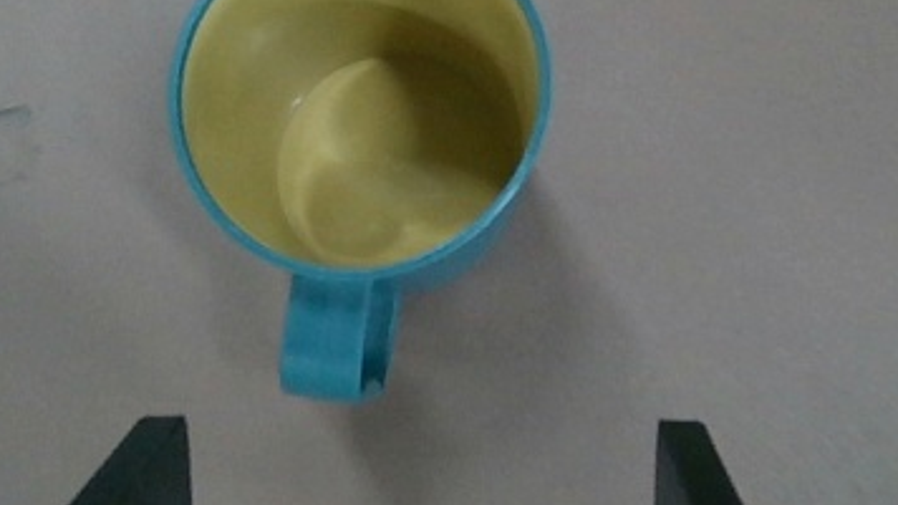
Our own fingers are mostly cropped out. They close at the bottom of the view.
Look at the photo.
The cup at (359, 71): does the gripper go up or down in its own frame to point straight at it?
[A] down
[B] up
B
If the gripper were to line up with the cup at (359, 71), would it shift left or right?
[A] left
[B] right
A
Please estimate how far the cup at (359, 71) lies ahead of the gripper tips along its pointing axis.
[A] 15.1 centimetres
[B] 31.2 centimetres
A
